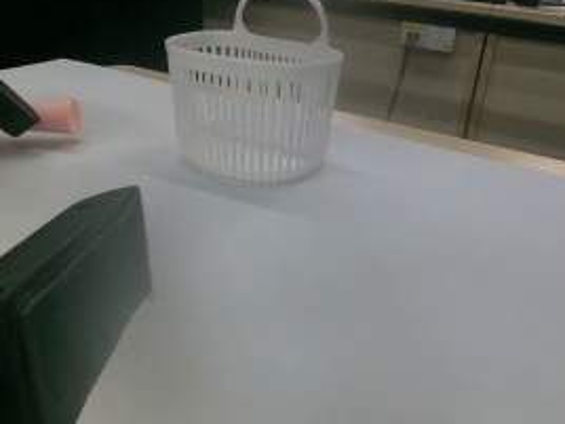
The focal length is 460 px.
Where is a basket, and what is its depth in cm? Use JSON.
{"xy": [256, 81], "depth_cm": 31.1}
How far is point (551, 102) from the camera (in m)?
1.409
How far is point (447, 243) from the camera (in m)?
0.293
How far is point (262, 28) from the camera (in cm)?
166.0
